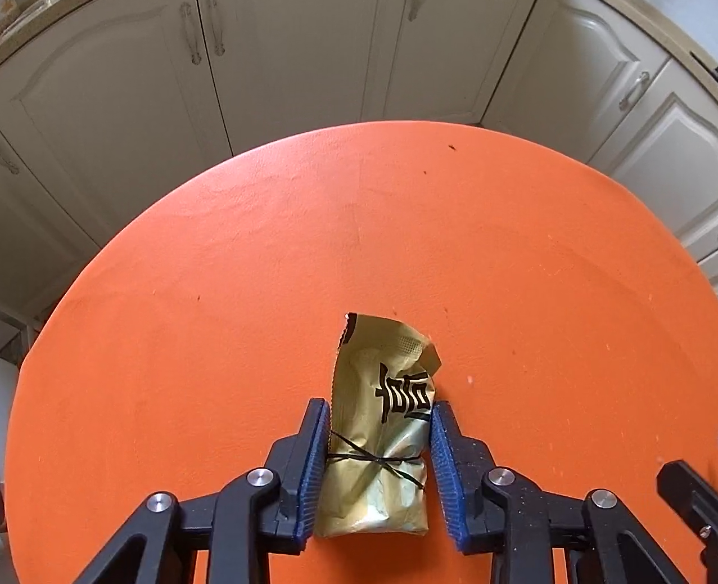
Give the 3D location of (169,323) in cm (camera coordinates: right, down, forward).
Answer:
(-7.0, 1.0, 11.4)

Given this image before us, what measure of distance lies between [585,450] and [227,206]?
18.0 cm

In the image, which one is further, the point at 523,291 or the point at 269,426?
the point at 523,291

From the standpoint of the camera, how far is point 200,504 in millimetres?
65

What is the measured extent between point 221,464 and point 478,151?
180mm

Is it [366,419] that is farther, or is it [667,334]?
[667,334]

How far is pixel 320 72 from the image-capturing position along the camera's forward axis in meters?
0.685

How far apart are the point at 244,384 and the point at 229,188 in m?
0.082

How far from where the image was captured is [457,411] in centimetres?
11.2

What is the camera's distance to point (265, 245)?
12.9 cm

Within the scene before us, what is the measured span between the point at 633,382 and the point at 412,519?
126 mm

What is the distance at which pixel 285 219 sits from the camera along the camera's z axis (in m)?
0.134

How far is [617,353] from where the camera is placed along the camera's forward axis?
12.8 cm

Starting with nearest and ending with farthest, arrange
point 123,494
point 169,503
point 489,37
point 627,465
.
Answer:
1. point 169,503
2. point 123,494
3. point 627,465
4. point 489,37

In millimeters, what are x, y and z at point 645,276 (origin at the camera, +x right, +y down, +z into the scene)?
(162, -13, 149)

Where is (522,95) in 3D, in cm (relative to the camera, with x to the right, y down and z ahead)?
(48.1, -60.9, 85.0)

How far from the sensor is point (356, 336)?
0.340 feet

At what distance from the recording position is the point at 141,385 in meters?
0.104

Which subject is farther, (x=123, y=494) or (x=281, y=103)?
(x=281, y=103)

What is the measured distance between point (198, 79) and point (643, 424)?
81.3 centimetres

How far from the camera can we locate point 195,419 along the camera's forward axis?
10.3 centimetres

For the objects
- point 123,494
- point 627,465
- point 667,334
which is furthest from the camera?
point 667,334

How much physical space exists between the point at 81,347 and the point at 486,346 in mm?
160
